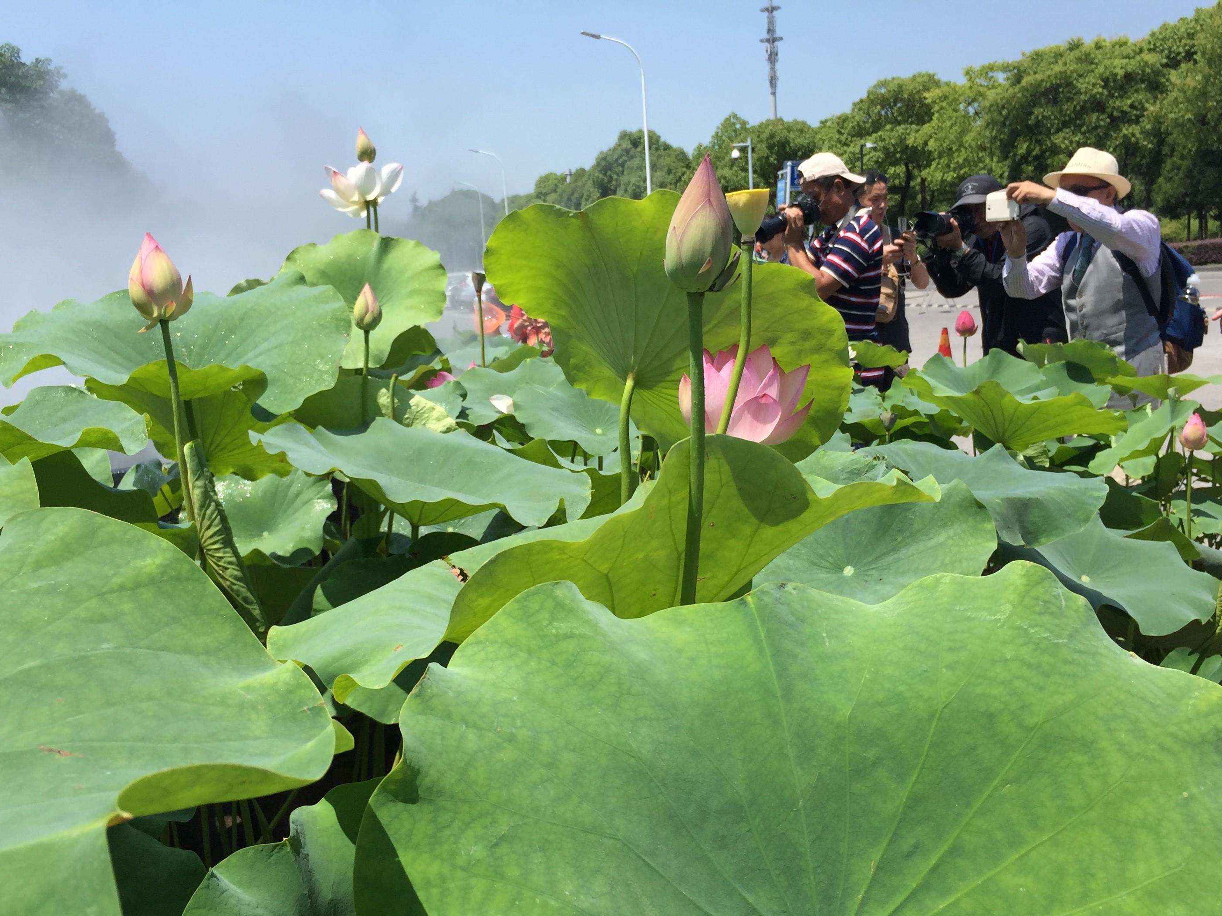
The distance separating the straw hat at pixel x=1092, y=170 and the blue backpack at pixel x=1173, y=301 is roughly 2 feet.
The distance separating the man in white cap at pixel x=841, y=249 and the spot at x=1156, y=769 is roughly 10 feet.
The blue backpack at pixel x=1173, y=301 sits 15 feet from the camera.
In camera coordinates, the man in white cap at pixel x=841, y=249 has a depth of 15 feet.
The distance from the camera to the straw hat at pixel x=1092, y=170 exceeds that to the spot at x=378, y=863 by 10 feet.
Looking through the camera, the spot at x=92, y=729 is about 5 feet away.
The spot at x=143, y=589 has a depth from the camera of 5 feet.
